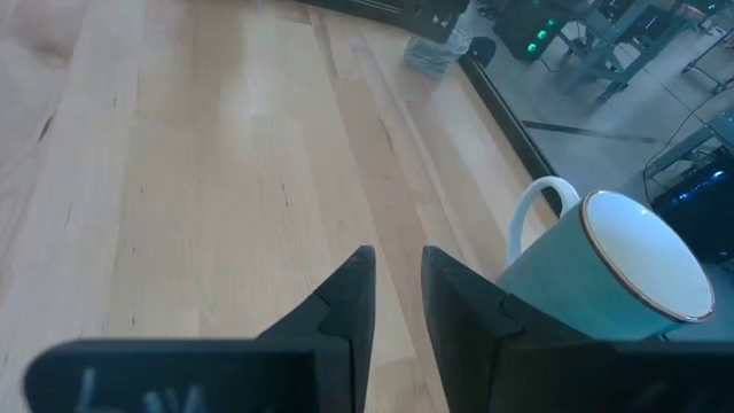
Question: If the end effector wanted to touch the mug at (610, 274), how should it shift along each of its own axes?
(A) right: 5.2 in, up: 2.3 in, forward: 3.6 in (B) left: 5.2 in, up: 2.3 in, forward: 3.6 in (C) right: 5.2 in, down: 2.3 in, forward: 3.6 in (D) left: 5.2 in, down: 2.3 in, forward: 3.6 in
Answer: (C)

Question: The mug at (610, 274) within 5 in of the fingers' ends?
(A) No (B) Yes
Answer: (A)

